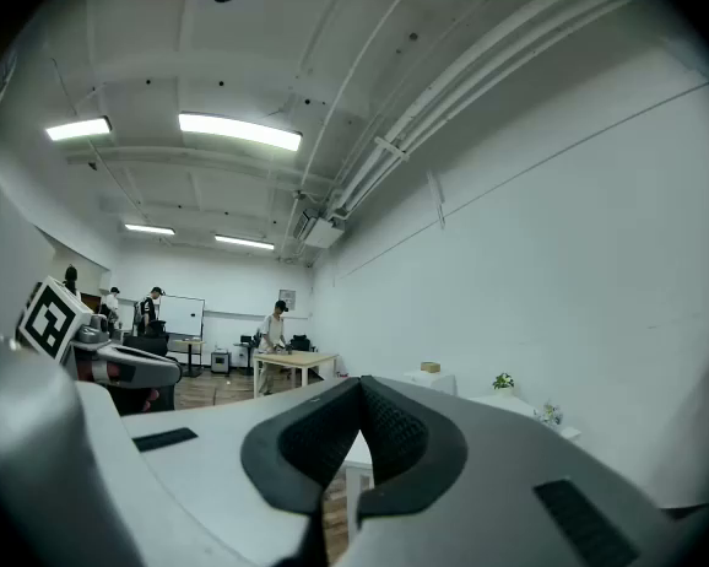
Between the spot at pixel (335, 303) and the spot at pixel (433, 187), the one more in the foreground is the spot at pixel (433, 187).
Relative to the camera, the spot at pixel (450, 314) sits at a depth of one hundred thirty-eight centimetres.
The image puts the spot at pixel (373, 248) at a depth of two hundred fifty-nine centimetres.
